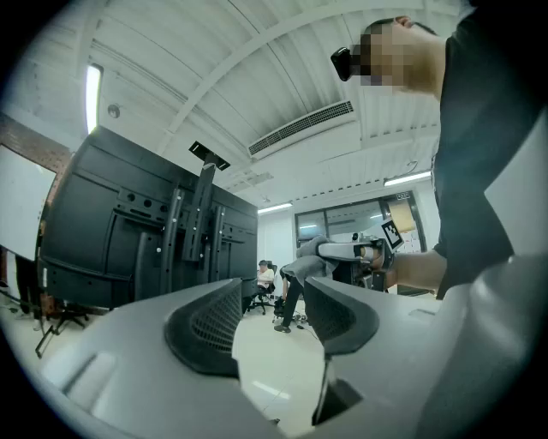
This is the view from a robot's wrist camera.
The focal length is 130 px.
Please estimate how far the point at [365, 148] lies from the stand seen at [201, 223].
[A] 455 centimeters
[B] 234 centimeters
[B]

What is the Euclidean distance between the point at [269, 226] and the point at [278, 249]?
[A] 89 centimeters
[B] 145 centimeters
[C] 54 centimeters
[A]

depth check: the stand seen at [201, 223] beyond the point at [262, 252]?
[A] Yes
[B] No
[B]

If you measured straight from the point at [262, 252] to the point at [276, 103] with a ruler, what would you get?
[A] 928 centimeters
[B] 271 centimeters
[C] 408 centimeters
[D] 615 centimeters
[C]

What's the distance from my viewpoint to the point at [341, 171]?
[A] 125 centimeters
[B] 62 centimeters
[C] 255 centimeters
[D] 30 centimeters
[C]

